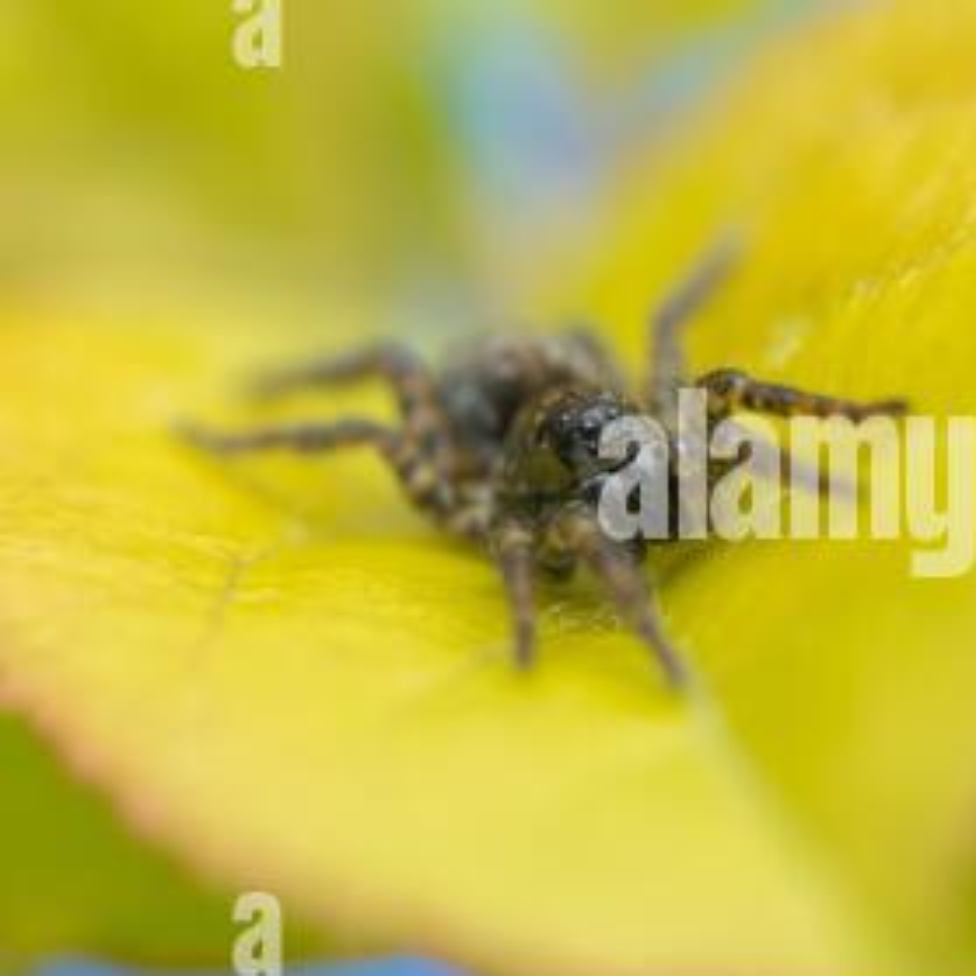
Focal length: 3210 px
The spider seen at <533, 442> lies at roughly 56 mm from the camera.
